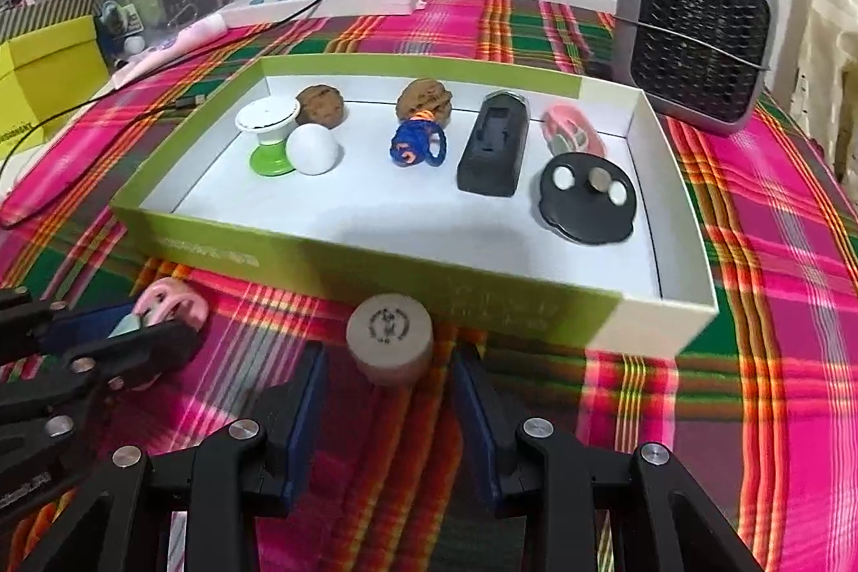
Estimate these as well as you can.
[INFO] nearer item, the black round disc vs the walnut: The black round disc.
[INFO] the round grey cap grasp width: 2.6 cm.
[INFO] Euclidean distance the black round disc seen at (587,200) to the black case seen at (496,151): 4.5 cm.
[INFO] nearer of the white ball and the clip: The clip.
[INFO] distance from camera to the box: 12.9 cm.
